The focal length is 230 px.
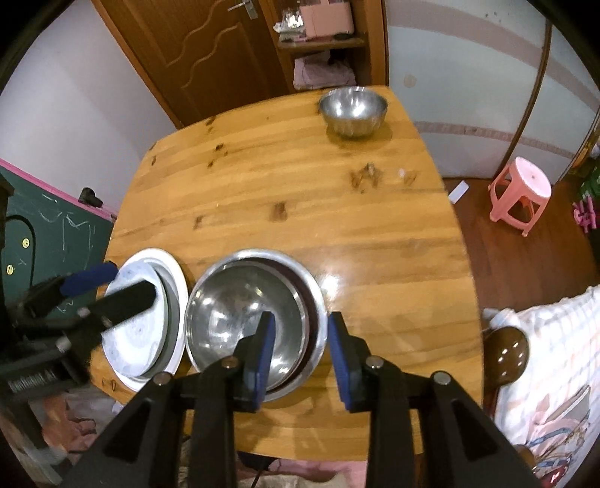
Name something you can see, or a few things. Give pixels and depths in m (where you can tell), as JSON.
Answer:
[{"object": "pink stool", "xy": [519, 192]}, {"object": "white plate", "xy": [176, 270], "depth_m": 0.288}, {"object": "pale patterned plate", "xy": [135, 349], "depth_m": 0.262}, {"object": "steel bowl", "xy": [240, 319], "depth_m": 0.213}, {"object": "wider metal basin", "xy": [313, 297], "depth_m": 0.202}]

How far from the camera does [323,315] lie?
19.6cm

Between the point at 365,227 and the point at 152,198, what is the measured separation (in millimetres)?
424

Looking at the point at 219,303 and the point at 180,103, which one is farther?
the point at 180,103

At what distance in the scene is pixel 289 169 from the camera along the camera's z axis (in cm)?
33.8

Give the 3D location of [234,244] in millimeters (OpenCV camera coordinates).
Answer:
(-90, -18, 304)

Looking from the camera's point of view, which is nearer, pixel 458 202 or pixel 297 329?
pixel 297 329

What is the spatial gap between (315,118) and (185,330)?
16.28 inches

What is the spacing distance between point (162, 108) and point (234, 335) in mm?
1704

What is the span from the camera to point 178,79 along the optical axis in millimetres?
967

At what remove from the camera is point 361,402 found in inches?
2.47

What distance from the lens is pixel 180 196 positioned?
37.6 cm

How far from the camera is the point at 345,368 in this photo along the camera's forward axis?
0.248ft

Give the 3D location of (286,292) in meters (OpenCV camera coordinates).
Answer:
(-0.012, 0.030, 0.200)

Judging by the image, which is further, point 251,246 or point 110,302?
point 251,246

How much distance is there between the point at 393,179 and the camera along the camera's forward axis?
29.2 centimetres

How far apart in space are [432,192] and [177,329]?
390 millimetres

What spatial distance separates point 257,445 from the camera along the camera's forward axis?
0.198 meters
